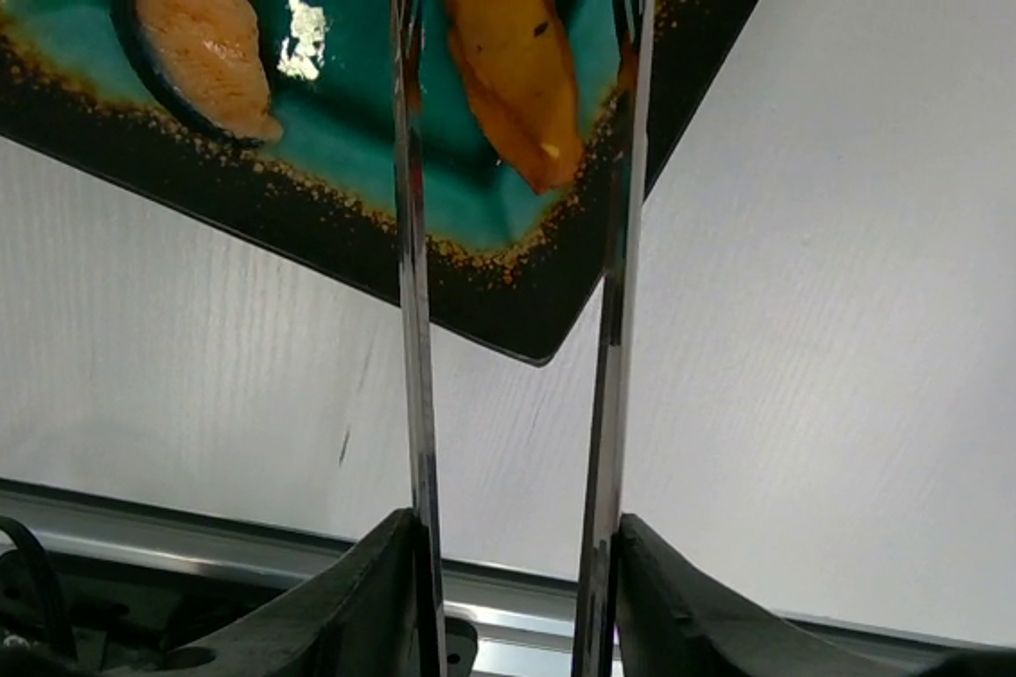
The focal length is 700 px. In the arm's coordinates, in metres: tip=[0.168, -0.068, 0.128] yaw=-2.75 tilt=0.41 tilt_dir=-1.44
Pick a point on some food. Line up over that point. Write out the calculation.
Food: pixel (508, 43)
Spot straight below the gripper: (487, 341)
Offset right in the picture ≈ 0.006 m
Offset up in the picture ≈ 0.095 m
Picture right, in the arm's axes = (cos(yaw), sin(yaw)) = (cos(-2.75), sin(-2.75)) = (-0.924, -0.382)
Picture up, in the arm's axes = (-sin(yaw), cos(yaw)) = (0.382, -0.924)
Move = offset right × picture right + offset up × picture up = 0.006 × (-0.924, -0.382) + 0.095 × (0.382, -0.924) = (0.031, -0.090) m
Goal = tip + move = (0.168, -0.068) + (0.031, -0.090) = (0.199, -0.158) m
Length of the move = √(0.031² + (-0.090)²) = 0.095 m
Lined up before moving (within 0.02 m)? 0.095 ≥ 0.02, so no
